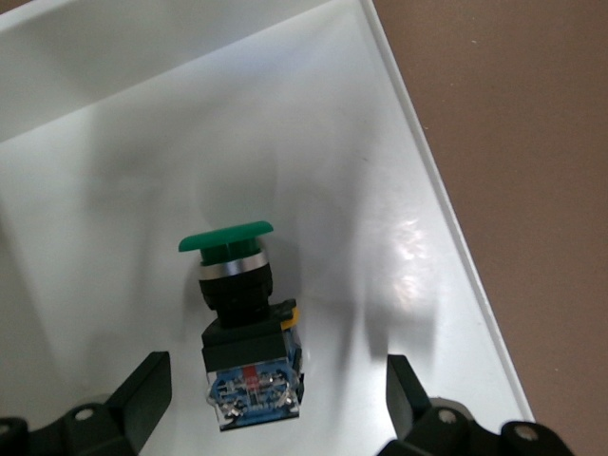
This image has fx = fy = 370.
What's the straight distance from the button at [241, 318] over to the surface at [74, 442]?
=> roughly 6.4 centimeters
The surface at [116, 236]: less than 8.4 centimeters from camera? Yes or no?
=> no
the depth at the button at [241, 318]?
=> roughly 14.5 centimeters
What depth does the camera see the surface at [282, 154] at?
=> roughly 16.7 centimeters
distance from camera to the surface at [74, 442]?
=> roughly 9.5 centimeters
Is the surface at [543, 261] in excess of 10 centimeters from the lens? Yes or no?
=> yes
